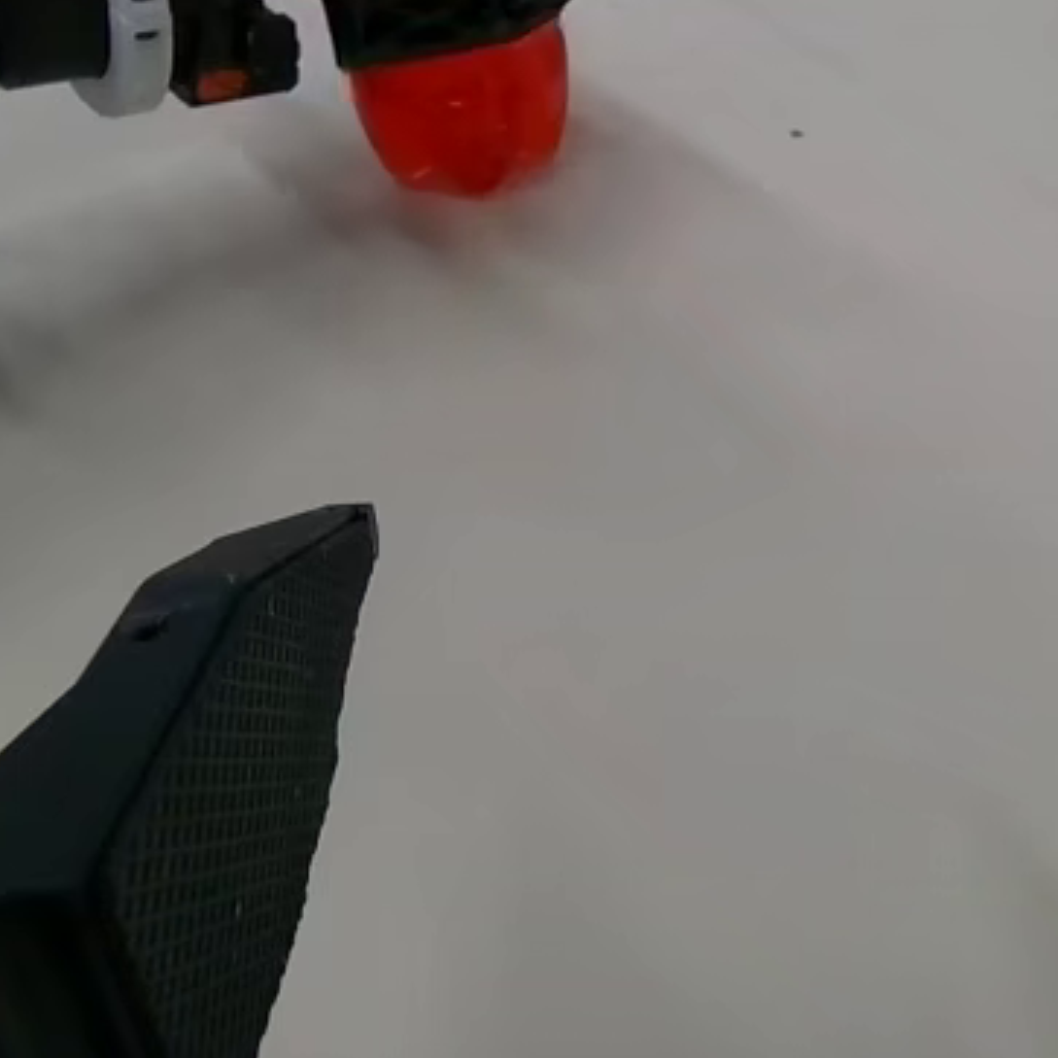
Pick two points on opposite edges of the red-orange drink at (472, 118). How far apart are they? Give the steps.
Actual span ≈ 6.0 cm
Edge pixels: (370, 146), (567, 94)
Span in pixels = √((567 - 370)² + (146 - 94)²) = 204 px
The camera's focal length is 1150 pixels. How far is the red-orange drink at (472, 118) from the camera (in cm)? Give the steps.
Distance from the camera = focal length × actual span / span in pixels = 1150 × 6.0 / 204 = 33.8 cm
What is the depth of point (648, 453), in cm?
27.0
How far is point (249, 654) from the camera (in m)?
0.076
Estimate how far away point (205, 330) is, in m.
0.304
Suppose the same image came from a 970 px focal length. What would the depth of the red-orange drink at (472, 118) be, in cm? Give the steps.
Distance from the camera = focal length × actual span / span in pixels = 970 × 6.0 / 204 = 28.5 cm
